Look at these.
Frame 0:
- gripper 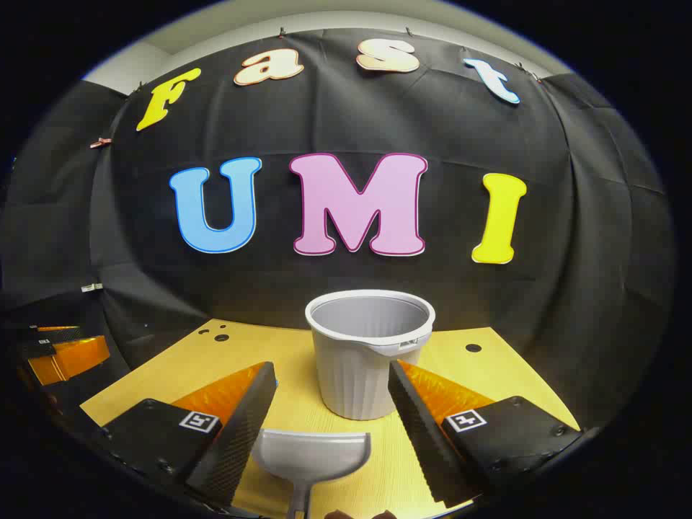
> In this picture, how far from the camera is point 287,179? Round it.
58 cm
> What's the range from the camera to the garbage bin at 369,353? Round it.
28 cm
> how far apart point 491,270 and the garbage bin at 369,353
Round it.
54 cm
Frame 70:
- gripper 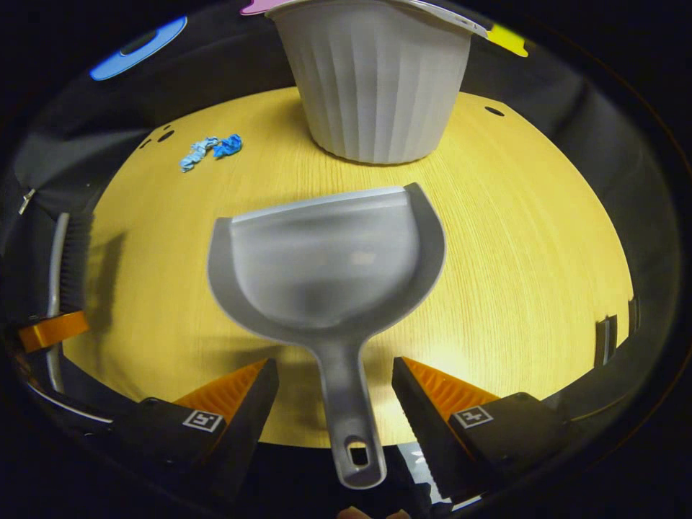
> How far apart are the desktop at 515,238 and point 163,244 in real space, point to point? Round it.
42 cm
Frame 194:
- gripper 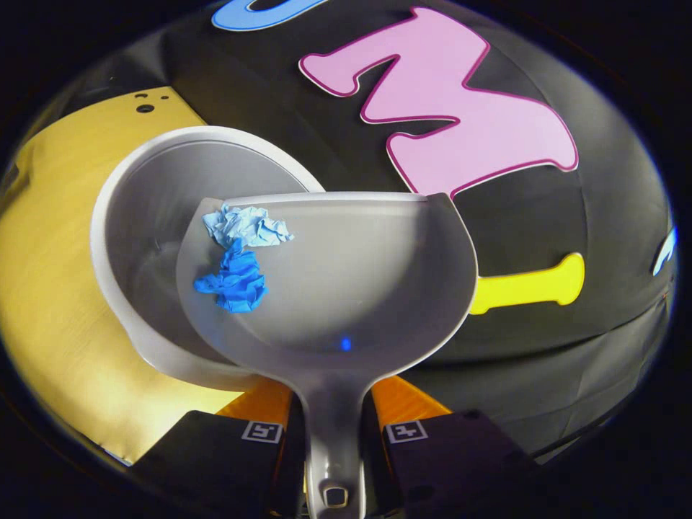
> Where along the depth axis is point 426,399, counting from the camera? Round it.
9 cm
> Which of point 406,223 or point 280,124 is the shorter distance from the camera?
point 406,223
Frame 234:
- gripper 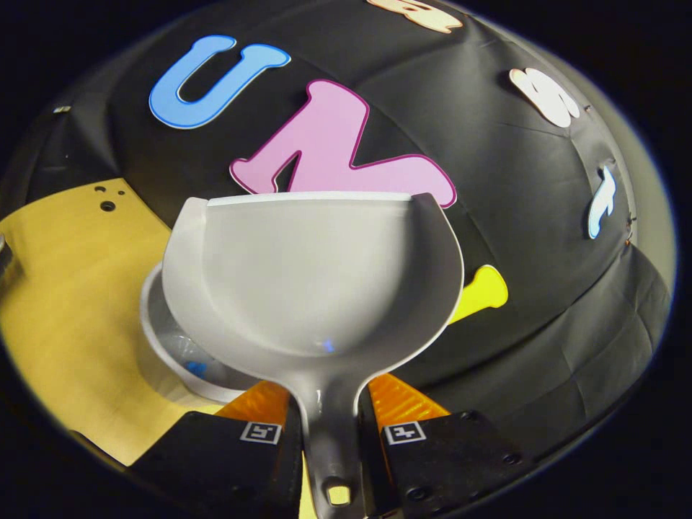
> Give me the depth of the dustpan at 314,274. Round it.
17 cm
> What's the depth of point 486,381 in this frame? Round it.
61 cm
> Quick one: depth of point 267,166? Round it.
40 cm
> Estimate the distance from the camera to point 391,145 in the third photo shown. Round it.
29 cm
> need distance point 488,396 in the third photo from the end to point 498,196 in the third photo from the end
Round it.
25 cm
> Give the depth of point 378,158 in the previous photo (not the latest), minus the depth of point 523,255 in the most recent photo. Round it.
-13 cm
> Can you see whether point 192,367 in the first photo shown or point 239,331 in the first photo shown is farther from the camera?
point 239,331 in the first photo shown
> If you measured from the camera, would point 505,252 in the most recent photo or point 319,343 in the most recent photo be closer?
point 319,343 in the most recent photo
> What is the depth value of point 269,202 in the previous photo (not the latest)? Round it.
18 cm
